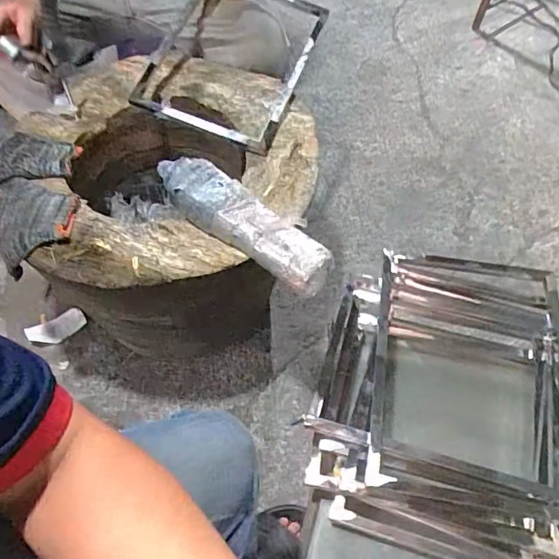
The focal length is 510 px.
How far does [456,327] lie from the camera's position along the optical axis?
31.16 inches

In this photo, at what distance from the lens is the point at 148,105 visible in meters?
0.910

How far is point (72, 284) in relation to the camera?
733 millimetres

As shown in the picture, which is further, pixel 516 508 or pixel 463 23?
pixel 463 23

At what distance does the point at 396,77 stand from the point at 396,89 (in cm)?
5.3

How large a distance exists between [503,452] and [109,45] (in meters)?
1.105

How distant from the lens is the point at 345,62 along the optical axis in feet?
5.448

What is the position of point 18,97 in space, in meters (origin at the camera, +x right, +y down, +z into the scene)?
(-0.548, -0.383, 1.079)

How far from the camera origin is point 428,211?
1.282 metres

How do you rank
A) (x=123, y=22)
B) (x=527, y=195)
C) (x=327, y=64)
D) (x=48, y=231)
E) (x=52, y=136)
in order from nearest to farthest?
(x=48, y=231) < (x=52, y=136) < (x=123, y=22) < (x=527, y=195) < (x=327, y=64)

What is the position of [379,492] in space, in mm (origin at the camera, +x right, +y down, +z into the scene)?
(117, 249, 601)

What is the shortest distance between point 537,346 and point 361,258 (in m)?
0.515

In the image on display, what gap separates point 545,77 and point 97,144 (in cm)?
137.3

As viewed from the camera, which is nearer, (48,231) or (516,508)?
(516,508)

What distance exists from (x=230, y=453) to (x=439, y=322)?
0.475m

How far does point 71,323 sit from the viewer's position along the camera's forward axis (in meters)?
1.121

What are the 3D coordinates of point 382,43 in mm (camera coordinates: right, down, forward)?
(352, -806, 1750)

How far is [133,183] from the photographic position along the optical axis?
1.032 meters

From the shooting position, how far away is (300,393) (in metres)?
0.996

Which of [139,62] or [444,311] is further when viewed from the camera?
[139,62]

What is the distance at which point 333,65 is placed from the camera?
5.521 feet

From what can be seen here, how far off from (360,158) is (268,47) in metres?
0.521

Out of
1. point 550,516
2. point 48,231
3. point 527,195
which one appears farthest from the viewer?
point 527,195
